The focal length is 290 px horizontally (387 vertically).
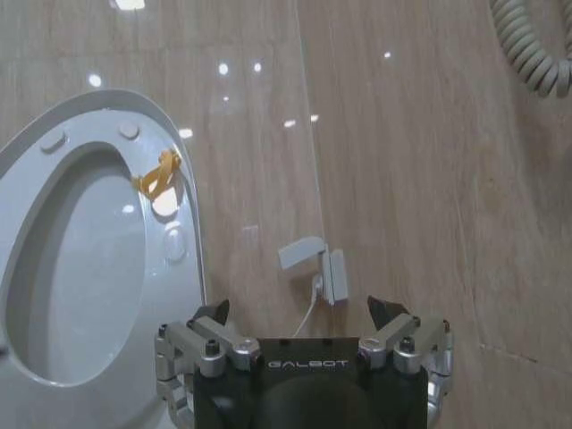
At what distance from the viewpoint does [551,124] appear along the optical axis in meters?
0.191

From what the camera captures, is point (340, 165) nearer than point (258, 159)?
Yes

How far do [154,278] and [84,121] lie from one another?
0.931ft

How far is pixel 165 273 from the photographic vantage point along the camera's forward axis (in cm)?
42.4

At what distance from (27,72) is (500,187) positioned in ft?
3.455

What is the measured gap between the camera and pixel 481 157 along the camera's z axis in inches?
9.71

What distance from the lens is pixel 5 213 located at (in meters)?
0.461

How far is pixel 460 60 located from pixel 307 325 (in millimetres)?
628

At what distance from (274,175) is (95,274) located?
18.66 inches

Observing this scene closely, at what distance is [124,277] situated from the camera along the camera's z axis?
1.602ft

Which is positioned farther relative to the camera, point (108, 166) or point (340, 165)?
point (340, 165)

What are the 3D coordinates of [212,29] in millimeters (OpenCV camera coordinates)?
(-226, -416, 850)

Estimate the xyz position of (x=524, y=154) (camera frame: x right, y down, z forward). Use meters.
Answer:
(0.171, -0.035, 0.210)

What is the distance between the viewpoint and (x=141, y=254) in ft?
1.625

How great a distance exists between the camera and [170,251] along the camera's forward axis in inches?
17.08

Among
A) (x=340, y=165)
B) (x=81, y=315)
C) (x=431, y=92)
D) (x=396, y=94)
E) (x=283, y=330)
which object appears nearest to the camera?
(x=431, y=92)

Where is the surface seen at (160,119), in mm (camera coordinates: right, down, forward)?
(-240, -138, 540)

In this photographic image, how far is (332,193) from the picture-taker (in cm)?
70.0

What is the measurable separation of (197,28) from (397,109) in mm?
699

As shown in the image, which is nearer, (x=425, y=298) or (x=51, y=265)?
(x=425, y=298)

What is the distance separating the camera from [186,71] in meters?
0.828

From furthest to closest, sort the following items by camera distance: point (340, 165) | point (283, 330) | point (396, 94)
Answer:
point (283, 330), point (340, 165), point (396, 94)

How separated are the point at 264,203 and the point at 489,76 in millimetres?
631
